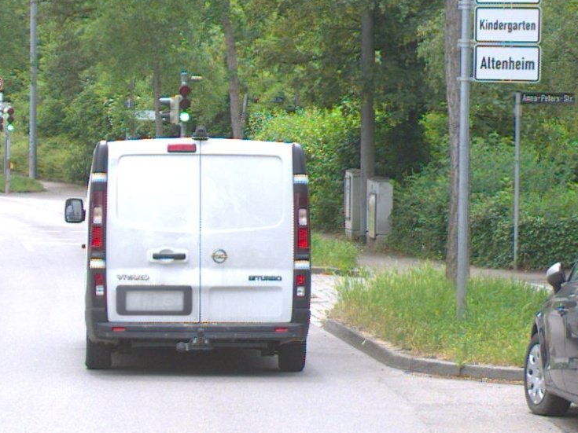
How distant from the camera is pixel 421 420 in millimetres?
17979

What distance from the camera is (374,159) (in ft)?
187

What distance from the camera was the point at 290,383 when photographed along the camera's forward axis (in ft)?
68.8

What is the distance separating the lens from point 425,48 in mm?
54781

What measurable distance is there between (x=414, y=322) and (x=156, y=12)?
129 feet

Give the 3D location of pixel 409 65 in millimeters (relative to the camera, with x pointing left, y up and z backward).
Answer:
(-2426, 3020, -54373)

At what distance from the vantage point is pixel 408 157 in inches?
2231

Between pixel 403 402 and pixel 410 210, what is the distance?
34.0 metres

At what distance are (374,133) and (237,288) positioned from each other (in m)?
36.4

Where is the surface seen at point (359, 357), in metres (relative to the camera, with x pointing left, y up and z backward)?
(-0.64, -1.27, -24.56)

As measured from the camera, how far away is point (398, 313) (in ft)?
86.1

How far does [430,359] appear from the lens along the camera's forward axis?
74.7 ft

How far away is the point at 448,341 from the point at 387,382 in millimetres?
1508

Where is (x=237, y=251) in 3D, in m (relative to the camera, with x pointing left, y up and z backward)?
(0.41, -0.27, -21.30)

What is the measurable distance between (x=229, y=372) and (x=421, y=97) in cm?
3029

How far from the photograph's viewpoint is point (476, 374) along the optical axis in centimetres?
2193

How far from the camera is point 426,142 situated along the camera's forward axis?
55272 millimetres

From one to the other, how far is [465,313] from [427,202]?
27183 mm
